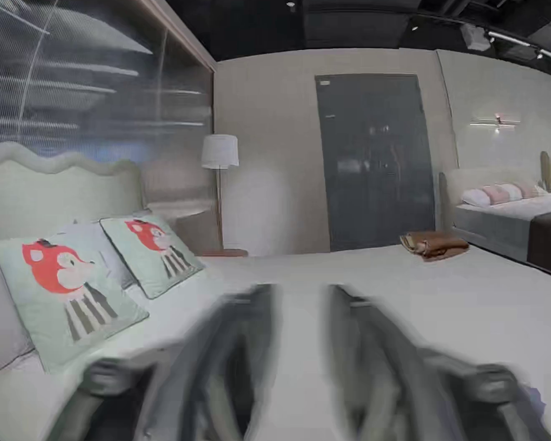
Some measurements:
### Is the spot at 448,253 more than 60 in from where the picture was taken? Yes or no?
no

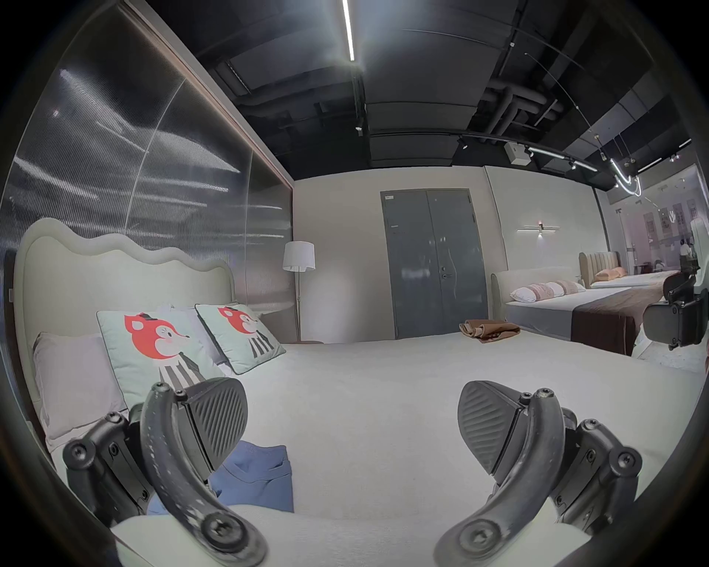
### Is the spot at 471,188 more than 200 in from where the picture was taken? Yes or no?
no

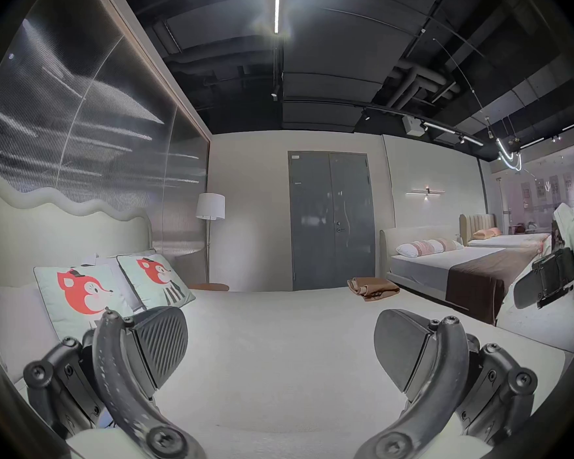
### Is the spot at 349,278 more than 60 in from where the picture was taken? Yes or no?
yes

